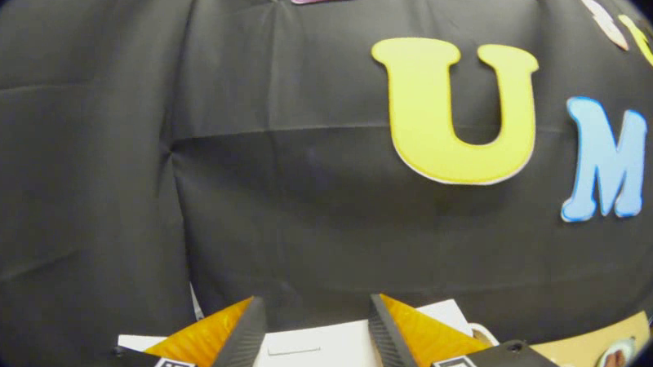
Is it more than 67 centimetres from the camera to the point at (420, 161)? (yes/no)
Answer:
no
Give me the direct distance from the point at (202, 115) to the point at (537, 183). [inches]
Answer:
Close to 25.2 inches.
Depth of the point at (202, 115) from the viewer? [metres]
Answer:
Approximately 0.474 metres.
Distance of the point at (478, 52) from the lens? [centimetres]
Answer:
Close to 32.6 centimetres.
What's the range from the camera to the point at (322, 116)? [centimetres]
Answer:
Maybe 42.2 centimetres.
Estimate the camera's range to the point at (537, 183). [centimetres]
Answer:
32.4 centimetres or so.
